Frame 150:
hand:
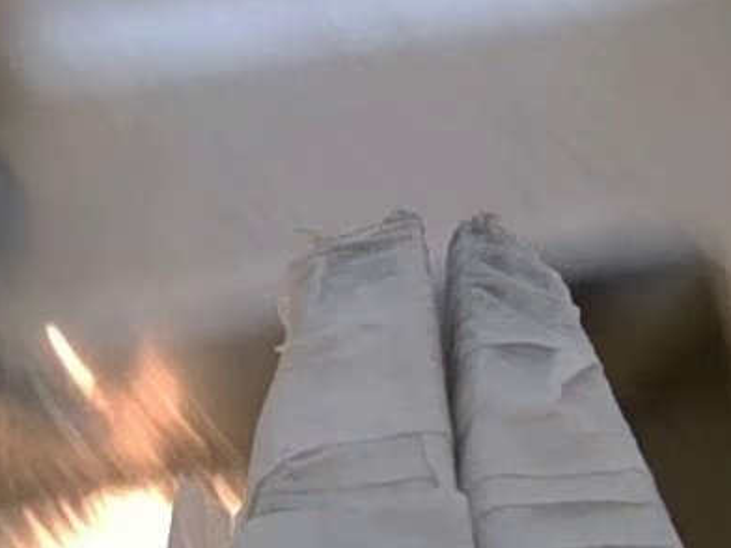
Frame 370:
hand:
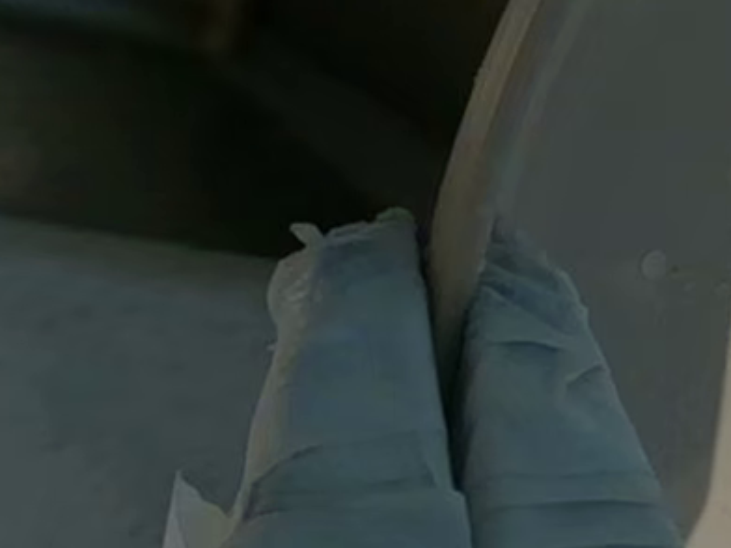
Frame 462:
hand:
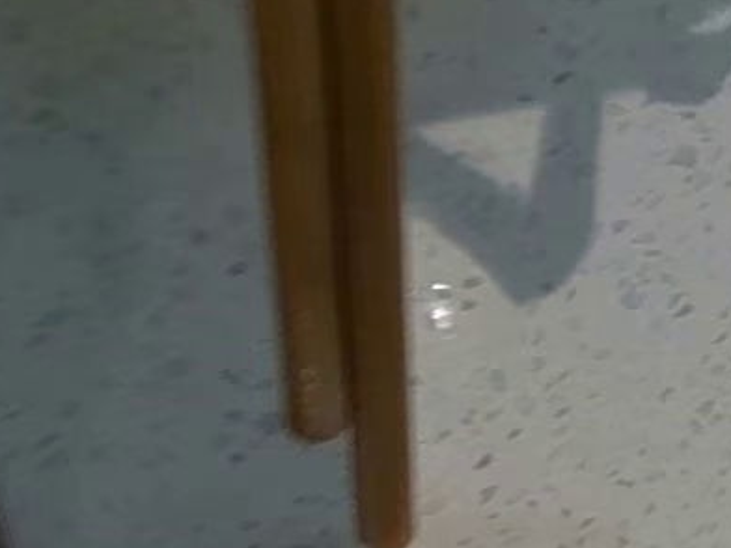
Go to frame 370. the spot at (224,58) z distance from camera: 37 centimeters
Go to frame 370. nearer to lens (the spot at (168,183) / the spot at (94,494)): The spot at (94,494)
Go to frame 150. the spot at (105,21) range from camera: 40 centimeters
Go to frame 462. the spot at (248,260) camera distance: 19 centimeters
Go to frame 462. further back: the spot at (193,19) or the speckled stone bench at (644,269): The speckled stone bench at (644,269)
